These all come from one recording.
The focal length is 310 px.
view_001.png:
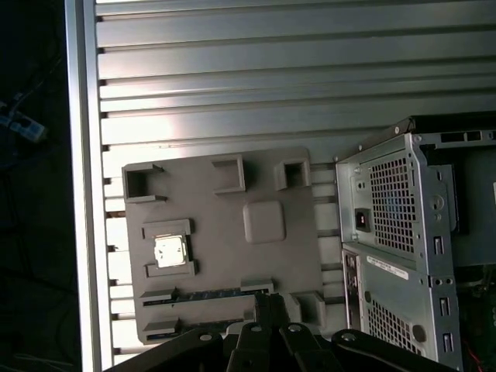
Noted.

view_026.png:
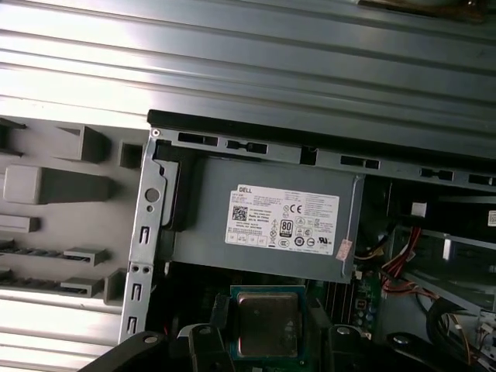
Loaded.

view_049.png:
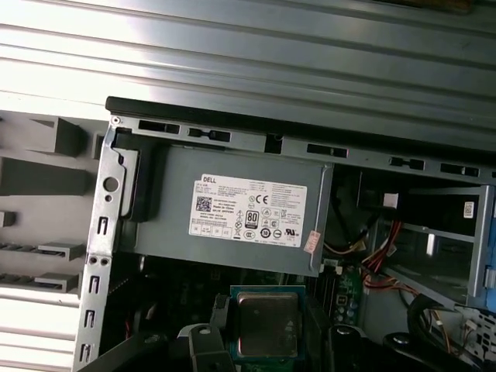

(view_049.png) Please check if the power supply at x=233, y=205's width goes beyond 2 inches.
Yes
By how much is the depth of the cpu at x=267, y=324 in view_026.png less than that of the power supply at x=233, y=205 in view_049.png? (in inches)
2.4
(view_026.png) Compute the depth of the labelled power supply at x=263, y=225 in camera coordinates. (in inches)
8.6
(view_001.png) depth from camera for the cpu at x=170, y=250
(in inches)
13.4
